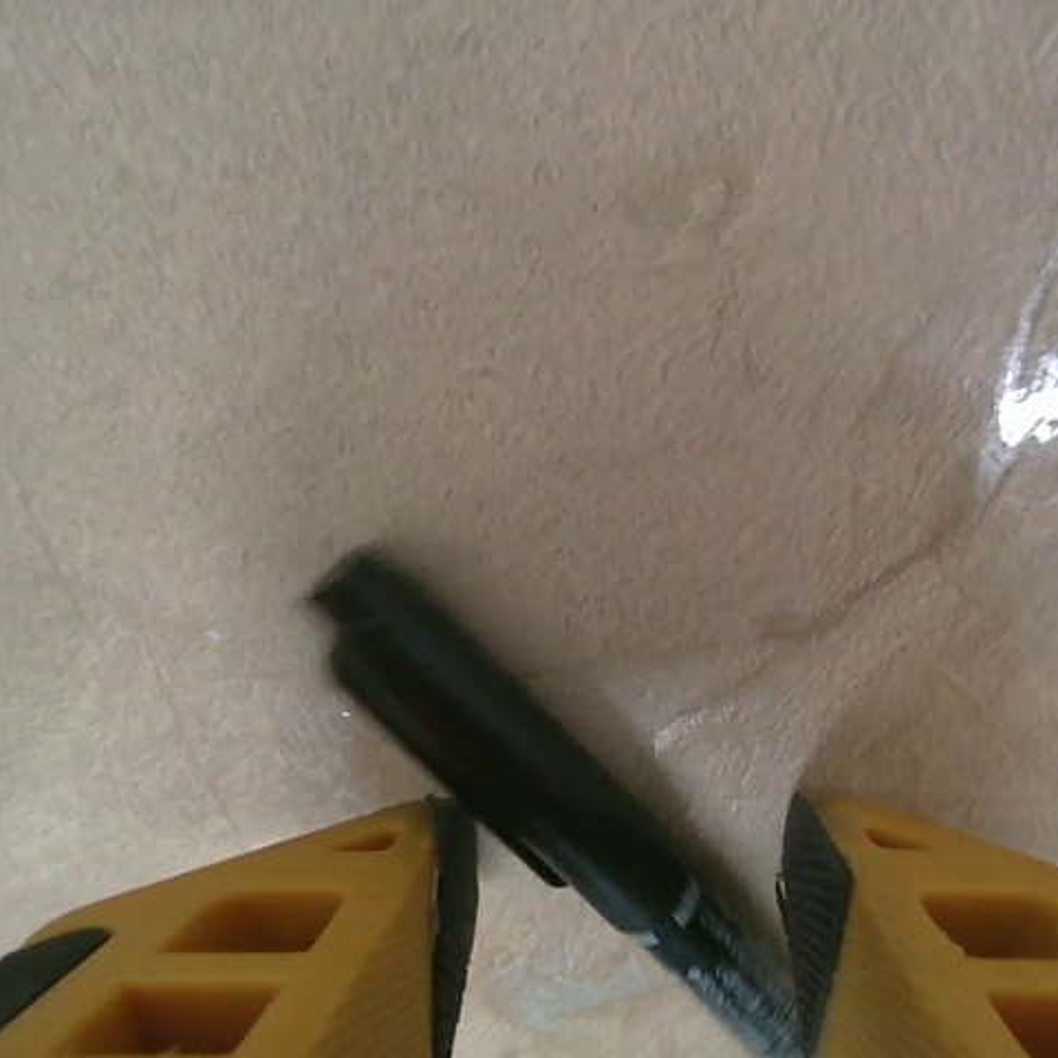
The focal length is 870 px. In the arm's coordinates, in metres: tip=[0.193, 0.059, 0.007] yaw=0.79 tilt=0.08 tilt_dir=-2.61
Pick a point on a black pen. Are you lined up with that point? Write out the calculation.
Black pen: at (501, 739)
Spot straight below the gripper: (633, 836)
Offset right in the picture ≈ -0.013 m
Offset up in the picture ≈ 0.016 m
Picture right, in the arm's axes = (cos(yaw), sin(yaw)) = (cos(0.79), sin(0.79)) = (0.704, 0.710)
Picture up, in the arm's axes = (-sin(yaw), cos(yaw)) = (-0.710, 0.704)
Move = offset right × picture right + offset up × picture up = -0.013 × (0.704, 0.710) + 0.016 × (-0.710, 0.704) = (-0.021, 0.002) m
Target = tip + move = (0.193, 0.059) + (-0.021, 0.002) = (0.172, 0.061) m
Length of the move = √((-0.021)² + 0.002²) = 0.021 m
Lined up (within 0.02 m)? 0.021 ≥ 0.02, so no
